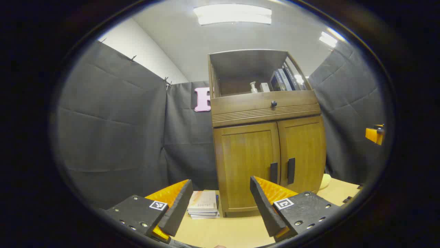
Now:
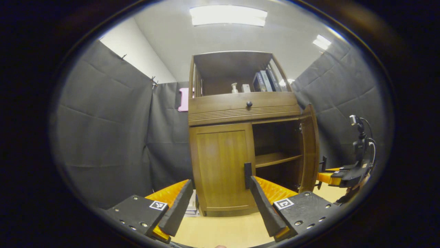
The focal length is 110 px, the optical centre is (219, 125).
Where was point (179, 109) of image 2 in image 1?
[196, 109]
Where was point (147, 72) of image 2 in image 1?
[159, 72]
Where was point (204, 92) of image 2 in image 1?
[222, 92]
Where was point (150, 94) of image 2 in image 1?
[164, 95]
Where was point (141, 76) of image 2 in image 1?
[153, 77]
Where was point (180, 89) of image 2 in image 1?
[196, 89]
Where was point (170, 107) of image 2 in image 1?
[186, 107]
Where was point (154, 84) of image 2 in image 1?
[168, 84]
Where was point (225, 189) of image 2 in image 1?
hidden
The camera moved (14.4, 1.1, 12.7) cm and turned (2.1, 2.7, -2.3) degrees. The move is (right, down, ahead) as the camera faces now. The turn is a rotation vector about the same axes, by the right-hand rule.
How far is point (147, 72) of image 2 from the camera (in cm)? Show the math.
In image 1: (159, 72)
Lens distortion: too large to triangulate
Depth ≈ 138.6 cm
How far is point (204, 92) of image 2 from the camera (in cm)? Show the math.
In image 1: (222, 92)
Lens distortion: too large to triangulate
Depth ≈ 97.6 cm
